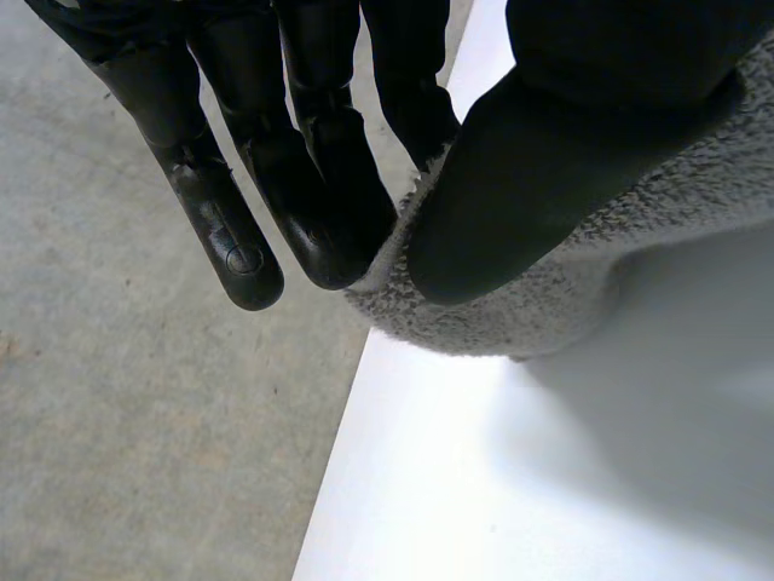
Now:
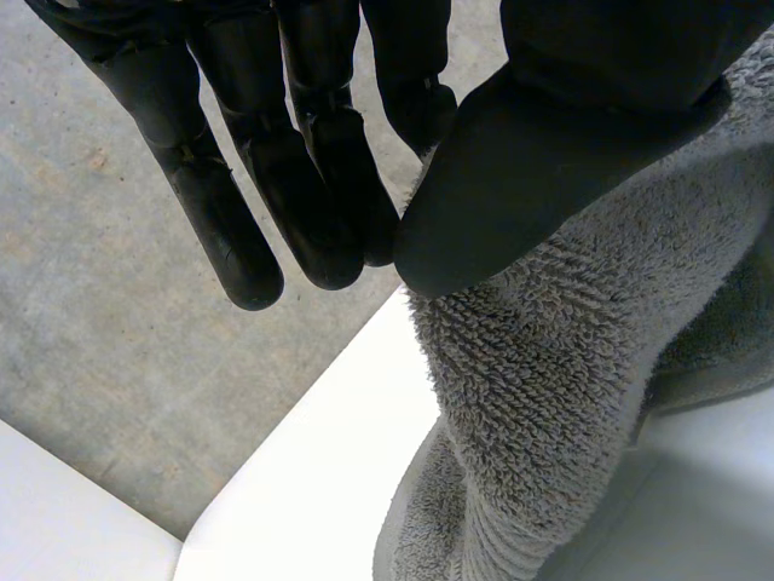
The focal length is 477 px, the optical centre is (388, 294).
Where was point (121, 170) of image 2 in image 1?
[33, 343]
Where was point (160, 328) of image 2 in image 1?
[145, 488]
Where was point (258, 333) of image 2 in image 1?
[249, 445]
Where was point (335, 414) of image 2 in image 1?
[370, 500]
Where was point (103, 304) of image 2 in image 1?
[72, 493]
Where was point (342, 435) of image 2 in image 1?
[391, 523]
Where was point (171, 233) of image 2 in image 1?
[115, 385]
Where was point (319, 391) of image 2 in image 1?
[338, 476]
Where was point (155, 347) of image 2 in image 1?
[148, 510]
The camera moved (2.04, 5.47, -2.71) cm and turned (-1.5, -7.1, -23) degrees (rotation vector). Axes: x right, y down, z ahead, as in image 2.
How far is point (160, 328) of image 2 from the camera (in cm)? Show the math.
Same point in image 1: (145, 488)
Lens distortion: small
Without the rotation = (145, 488) rotated by (1.5, 7.1, 23) degrees = (166, 372)
Shift in y = 372 - 328 = 44 px
Pixels from centre = 372 - 294 = 78 px
Depth = (focal length * move down - pixels from centre * move ahead) / shift = (477 * 5.47 - 78 * (-2.71)) / 44 = (2609.19 - (-211.38)) / 44 = 2820.57 / 44 = 64.1 cm
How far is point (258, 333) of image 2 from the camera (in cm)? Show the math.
Same point in image 1: (249, 445)
Lens distortion: small
Without the rotation = (249, 445) rotated by (1.5, 7.1, 23) degrees = (267, 375)
Shift in y = 375 - 333 = 42 px
Pixels from centre = 375 - 294 = 81 px
Depth = (focal length * move down - pixels from centre * move ahead) / shift = (477 * 5.47 - 81 * (-2.71)) / 42 = (2609.19 - (-219.51)) / 42 = 2828.7 / 42 = 67.3 cm
